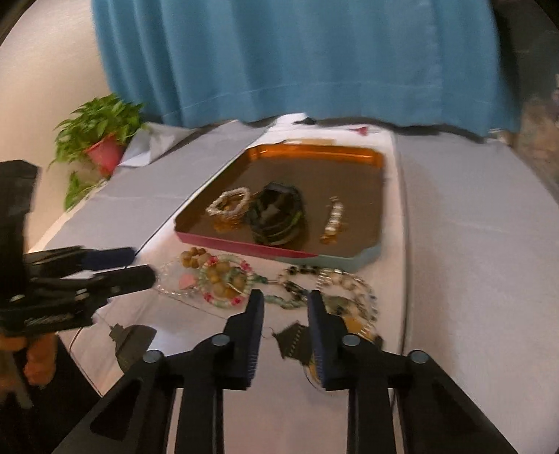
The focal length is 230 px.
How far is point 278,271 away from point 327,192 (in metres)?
0.14

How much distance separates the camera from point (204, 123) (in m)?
0.67

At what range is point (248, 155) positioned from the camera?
42.6 centimetres

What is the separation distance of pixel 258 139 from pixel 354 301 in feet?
1.52

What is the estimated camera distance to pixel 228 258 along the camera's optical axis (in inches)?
8.09

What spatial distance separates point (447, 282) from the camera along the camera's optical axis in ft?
0.52

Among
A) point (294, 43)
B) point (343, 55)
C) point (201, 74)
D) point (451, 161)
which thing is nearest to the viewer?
point (451, 161)

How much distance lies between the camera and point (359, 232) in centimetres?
22.7

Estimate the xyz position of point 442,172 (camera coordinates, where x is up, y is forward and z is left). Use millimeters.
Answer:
(90, 292, -260)

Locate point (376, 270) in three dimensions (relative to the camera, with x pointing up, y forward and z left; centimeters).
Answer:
(-3.8, 18.7, -8.6)

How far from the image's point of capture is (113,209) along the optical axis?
0.41m

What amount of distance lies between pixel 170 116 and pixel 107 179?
31.9 centimetres

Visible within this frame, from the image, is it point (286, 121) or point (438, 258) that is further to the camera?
point (286, 121)

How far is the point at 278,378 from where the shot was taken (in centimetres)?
13.2

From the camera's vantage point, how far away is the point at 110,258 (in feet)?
0.56

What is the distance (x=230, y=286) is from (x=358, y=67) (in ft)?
1.65

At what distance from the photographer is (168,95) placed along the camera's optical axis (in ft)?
1.99

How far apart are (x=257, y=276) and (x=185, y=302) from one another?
0.07 metres

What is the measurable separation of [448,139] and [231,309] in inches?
22.08

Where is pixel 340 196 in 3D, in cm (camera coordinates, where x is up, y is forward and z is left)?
(3.9, 28.5, -7.8)

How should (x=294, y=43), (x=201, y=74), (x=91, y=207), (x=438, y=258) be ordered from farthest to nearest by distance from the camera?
(x=201, y=74), (x=91, y=207), (x=294, y=43), (x=438, y=258)

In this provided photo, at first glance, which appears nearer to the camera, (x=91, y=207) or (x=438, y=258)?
(x=438, y=258)

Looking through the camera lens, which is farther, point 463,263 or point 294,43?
point 294,43
